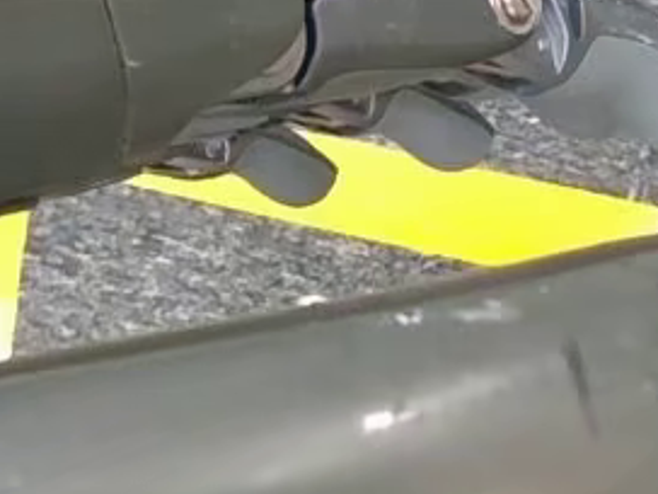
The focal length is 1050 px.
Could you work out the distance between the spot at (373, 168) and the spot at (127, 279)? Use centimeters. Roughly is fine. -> Approximately 19 cm
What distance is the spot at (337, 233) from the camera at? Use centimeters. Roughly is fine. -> Approximately 70 cm
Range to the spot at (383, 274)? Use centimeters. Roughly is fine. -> Approximately 70 cm
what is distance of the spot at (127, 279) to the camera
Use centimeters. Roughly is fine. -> Approximately 74 cm
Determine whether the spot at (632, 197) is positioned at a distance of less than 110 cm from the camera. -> Yes
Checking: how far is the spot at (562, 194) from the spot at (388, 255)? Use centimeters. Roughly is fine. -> Approximately 12 cm
